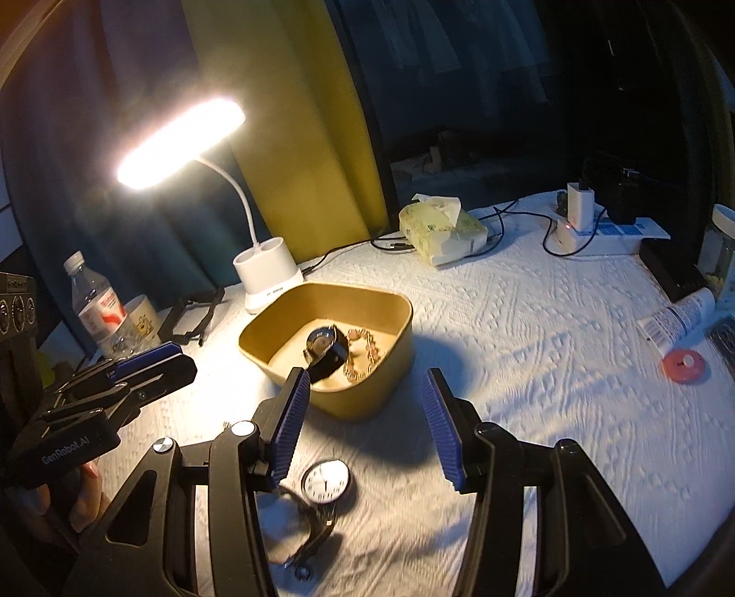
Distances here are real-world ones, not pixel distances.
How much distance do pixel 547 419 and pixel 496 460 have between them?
0.146 meters

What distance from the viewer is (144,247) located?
429 millimetres

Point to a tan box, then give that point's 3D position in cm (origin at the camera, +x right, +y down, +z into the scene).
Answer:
(391, 322), at (2.4, 1.7, 27.0)

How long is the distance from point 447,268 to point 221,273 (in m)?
0.418

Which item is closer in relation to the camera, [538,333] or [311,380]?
[311,380]

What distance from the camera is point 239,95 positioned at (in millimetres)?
299

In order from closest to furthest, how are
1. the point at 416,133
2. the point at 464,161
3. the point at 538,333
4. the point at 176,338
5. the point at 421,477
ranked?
the point at 421,477
the point at 538,333
the point at 176,338
the point at 416,133
the point at 464,161

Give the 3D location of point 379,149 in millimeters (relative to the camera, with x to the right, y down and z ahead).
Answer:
(20, -247, 404)

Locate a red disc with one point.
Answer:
(685, 365)

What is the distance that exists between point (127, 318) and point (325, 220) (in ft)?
1.163

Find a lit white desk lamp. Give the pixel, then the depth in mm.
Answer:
(269, 276), 425 mm

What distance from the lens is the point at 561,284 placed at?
265 mm

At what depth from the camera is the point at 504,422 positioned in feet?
0.574

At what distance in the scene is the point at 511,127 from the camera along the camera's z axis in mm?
424

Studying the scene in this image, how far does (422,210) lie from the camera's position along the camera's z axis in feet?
1.237

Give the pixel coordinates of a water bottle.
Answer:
[97,308]

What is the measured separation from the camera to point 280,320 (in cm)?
31.0

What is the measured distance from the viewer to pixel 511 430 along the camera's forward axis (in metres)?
0.167

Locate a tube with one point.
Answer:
(680, 319)

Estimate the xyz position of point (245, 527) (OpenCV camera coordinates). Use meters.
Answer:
(-0.025, 0.046, 0.040)

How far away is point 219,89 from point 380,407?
0.470 meters

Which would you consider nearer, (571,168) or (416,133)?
(416,133)

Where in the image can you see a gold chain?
(363, 354)
